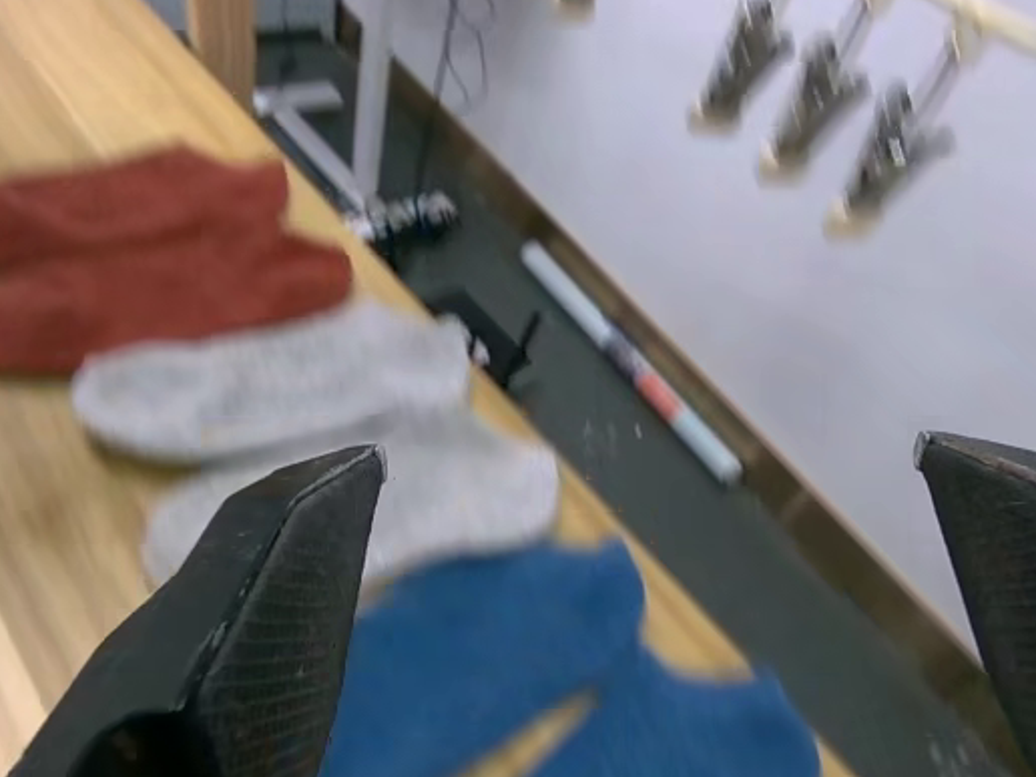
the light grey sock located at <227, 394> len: 20.0 centimetres
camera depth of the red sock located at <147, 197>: 49.8 centimetres
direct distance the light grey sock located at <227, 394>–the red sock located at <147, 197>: 18.8 centimetres
